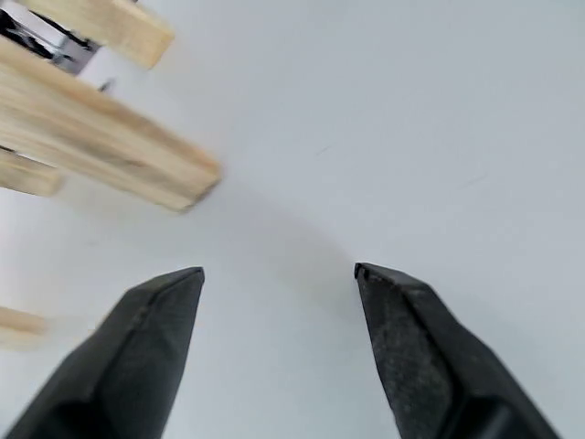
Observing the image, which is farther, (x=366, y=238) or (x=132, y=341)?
(x=366, y=238)

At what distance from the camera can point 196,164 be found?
156 mm

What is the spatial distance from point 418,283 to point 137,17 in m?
0.329

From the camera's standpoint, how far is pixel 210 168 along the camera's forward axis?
0.528ft

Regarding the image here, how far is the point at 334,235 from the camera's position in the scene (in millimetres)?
112

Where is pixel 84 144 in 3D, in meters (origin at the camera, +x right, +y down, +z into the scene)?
(-0.100, -0.050, 0.137)

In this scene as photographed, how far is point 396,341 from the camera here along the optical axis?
0.071 meters

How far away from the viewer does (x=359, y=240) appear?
0.107 m

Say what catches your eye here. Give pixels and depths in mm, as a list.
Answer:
- stool leg (136, 165): 148 mm

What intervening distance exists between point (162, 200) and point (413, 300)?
0.148m

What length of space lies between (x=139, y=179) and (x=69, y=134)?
35 mm

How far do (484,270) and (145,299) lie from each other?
0.321 ft

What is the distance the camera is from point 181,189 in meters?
0.159

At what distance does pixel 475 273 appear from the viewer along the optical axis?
0.287 ft

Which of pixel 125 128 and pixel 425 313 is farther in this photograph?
pixel 125 128

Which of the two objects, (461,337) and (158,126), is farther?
(158,126)

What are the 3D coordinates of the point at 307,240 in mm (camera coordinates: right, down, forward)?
(9, -1, 118)

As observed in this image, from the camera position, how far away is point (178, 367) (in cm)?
8.1
